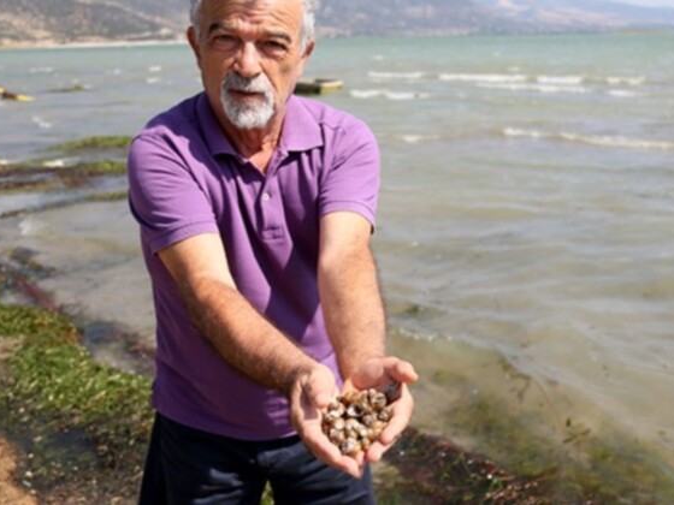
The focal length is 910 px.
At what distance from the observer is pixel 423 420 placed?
6243 millimetres

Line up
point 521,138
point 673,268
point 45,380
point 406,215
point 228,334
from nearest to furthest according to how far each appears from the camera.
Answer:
1. point 228,334
2. point 45,380
3. point 673,268
4. point 406,215
5. point 521,138

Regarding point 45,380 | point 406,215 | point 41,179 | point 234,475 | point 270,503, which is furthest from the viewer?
point 41,179

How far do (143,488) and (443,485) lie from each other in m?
2.53

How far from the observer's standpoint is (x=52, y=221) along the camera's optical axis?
12984 millimetres

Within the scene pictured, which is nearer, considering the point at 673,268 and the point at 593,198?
the point at 673,268

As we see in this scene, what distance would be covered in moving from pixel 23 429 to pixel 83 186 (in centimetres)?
1050

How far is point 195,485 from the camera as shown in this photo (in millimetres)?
2901

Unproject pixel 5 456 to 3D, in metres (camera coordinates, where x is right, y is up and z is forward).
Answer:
(-2.00, -1.23, 5.61)

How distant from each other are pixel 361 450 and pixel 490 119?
24.2 meters

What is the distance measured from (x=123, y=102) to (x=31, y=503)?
34.4 metres

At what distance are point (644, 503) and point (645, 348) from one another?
2.53m

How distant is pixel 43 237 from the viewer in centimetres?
1188

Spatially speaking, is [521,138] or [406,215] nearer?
[406,215]

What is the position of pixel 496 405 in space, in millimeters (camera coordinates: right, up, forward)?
(1152, -1109, 6537)

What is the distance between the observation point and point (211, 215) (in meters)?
2.56

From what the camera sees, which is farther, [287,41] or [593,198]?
[593,198]

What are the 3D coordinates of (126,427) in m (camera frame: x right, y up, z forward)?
(-1.37, -1.15, 6.06)

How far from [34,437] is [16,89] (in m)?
46.3

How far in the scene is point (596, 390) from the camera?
6733mm

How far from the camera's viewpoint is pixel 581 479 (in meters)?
5.46

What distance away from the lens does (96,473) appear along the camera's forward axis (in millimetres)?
5507

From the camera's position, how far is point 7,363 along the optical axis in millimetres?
7075
